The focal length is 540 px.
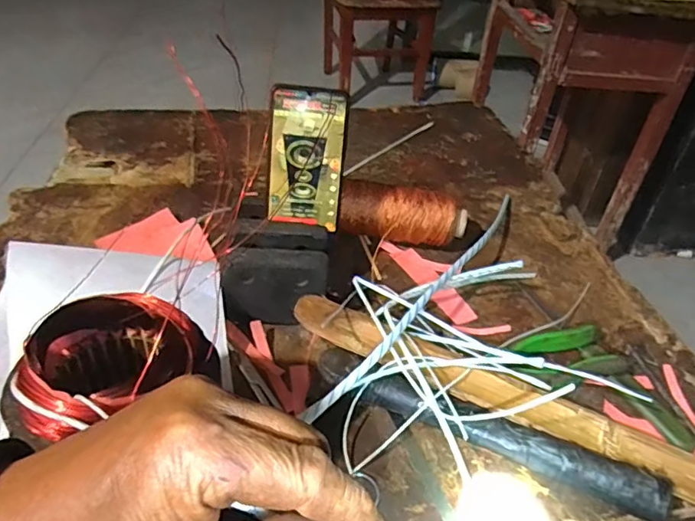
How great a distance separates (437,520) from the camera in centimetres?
41.1

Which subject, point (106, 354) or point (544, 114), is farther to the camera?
point (544, 114)

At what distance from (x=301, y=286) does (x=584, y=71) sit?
100.4 centimetres

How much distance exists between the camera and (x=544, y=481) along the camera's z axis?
1.449 ft

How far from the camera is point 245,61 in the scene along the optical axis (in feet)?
8.767

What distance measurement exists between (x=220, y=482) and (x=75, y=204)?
581 mm

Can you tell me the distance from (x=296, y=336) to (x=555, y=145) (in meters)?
1.597

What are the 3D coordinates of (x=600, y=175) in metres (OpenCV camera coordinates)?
(0.784, -0.263, 1.679)

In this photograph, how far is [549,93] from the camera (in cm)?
123.0

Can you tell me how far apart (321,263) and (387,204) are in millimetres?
145

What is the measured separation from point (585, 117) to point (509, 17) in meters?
0.434

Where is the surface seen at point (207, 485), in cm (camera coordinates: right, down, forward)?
(-4.6, 7.3, 17.7)

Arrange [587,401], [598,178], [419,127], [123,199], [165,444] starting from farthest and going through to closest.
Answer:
[598,178]
[419,127]
[123,199]
[587,401]
[165,444]

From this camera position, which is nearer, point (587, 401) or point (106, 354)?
point (106, 354)

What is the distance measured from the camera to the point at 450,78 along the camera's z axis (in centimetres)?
242.6

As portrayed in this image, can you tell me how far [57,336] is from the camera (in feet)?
1.102

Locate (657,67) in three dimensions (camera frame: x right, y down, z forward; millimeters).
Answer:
(693, -430, 1209)

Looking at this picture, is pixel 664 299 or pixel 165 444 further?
pixel 664 299

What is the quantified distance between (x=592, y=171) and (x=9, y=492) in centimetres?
179.5

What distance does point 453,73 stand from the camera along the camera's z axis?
2.412m

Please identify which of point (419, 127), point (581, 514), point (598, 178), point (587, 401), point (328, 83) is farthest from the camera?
point (328, 83)

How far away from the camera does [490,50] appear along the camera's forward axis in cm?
158.3

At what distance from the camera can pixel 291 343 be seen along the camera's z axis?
1.741 feet
